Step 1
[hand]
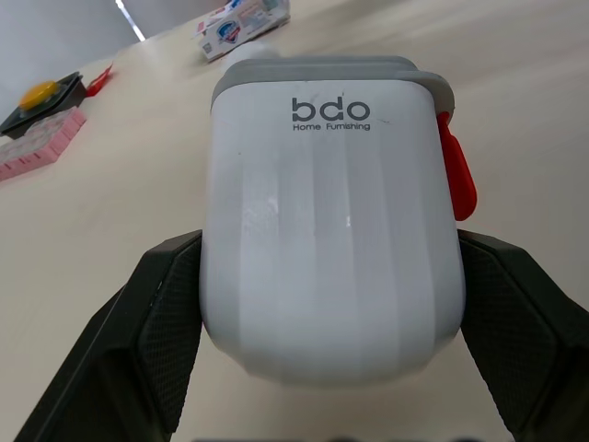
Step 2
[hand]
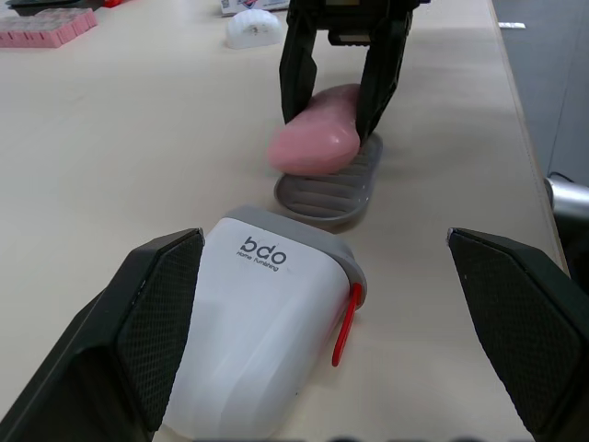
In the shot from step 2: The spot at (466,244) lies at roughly nine centimetres from the camera.
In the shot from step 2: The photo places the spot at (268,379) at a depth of eleven centimetres.
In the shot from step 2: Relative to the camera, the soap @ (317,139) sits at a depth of seventeen centimetres.
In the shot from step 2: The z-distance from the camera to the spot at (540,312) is seven centimetres.
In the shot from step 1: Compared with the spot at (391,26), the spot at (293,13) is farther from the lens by thirteen centimetres.
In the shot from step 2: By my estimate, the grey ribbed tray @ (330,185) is twenty centimetres from the camera.
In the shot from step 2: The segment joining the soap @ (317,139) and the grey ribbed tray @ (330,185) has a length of four centimetres.
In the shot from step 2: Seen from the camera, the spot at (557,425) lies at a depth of six centimetres.
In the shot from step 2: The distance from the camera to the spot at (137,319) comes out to six centimetres.
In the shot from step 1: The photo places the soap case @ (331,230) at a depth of eight centimetres.
